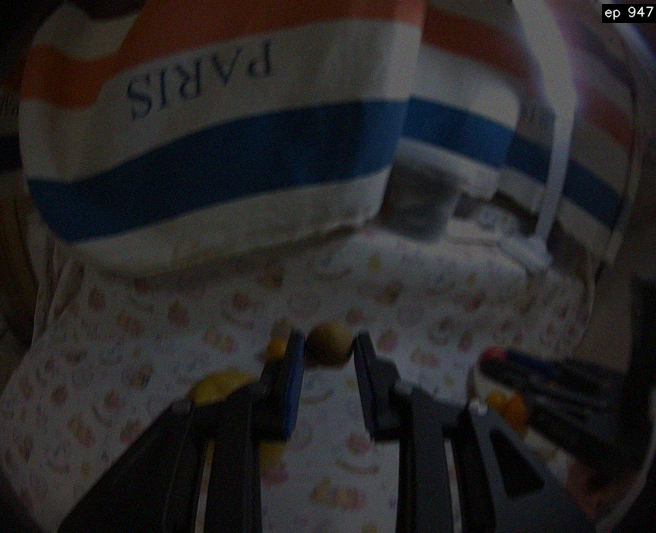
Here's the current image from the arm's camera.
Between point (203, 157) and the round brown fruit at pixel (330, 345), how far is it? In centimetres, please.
16.5
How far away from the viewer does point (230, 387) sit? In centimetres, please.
15.4
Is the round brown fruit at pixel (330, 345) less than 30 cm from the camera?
Yep
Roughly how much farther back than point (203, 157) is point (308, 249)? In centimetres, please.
8.5
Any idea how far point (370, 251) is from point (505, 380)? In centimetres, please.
17.6
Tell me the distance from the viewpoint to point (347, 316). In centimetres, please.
29.5
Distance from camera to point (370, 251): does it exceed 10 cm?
Yep
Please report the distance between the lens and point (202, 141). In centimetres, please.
15.8
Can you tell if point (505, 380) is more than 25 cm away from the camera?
Nope
